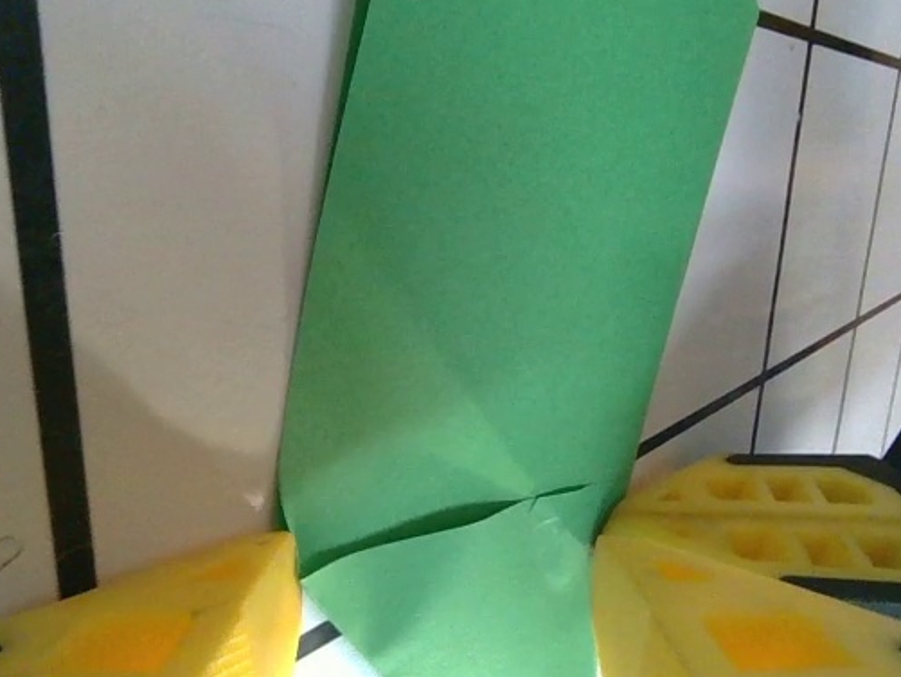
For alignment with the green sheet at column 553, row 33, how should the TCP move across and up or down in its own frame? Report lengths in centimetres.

right by 1.7 cm; up by 6.1 cm

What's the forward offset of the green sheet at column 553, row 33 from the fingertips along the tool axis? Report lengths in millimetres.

52 mm

